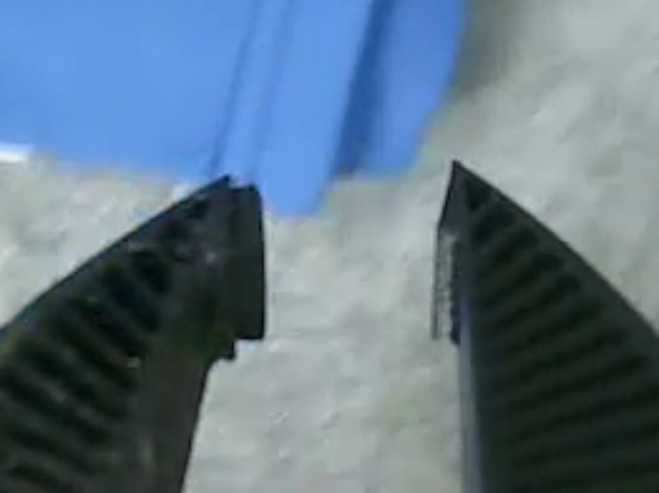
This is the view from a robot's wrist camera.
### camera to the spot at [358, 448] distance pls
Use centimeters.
I'd estimate 25.8 cm.

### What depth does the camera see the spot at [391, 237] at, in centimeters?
I'd say 23.0 cm.

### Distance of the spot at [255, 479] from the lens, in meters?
The camera is 0.261 m from the spot at [255, 479].

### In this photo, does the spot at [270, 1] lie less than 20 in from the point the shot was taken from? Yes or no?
yes

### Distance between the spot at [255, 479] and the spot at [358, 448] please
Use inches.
Around 1.0 in.

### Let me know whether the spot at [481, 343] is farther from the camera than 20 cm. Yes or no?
no

